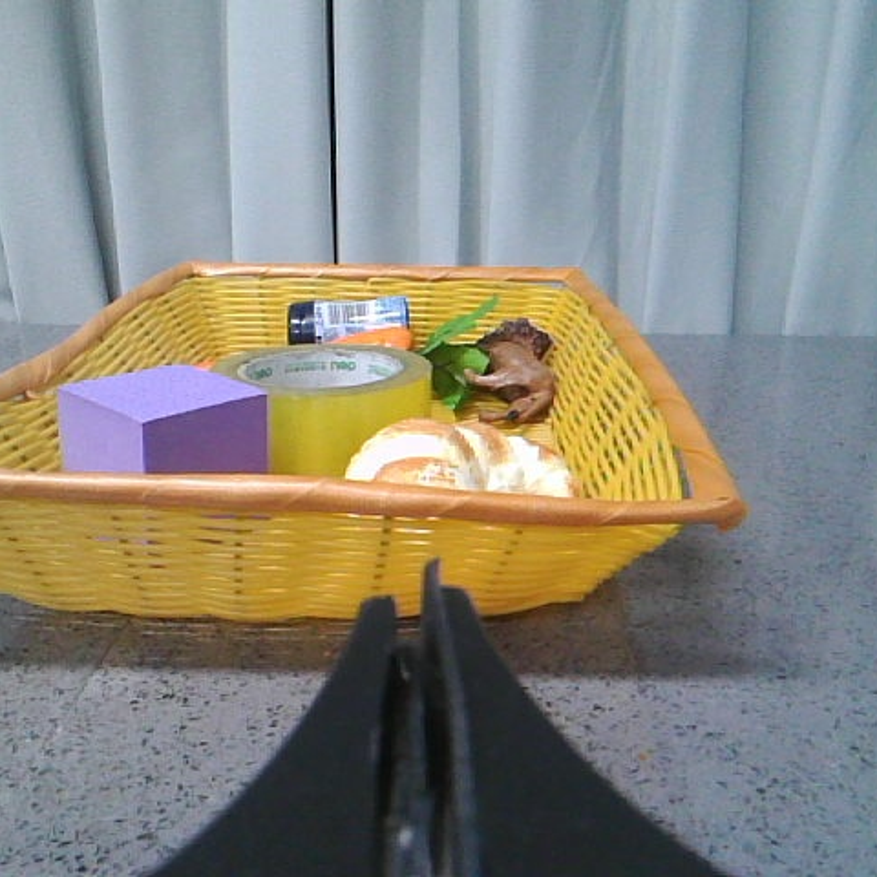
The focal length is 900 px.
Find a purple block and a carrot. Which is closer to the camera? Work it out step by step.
Purple block: at (169, 419), depth ≈ 32.7 cm
Carrot: at (402, 333), depth ≈ 54.2 cm
Compare the depths: 32.7 < 54.2
Answer: purple block
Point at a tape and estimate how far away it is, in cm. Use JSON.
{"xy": [335, 393], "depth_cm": 39.7}
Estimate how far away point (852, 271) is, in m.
0.740
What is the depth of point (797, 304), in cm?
75.1
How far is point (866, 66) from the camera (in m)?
0.686
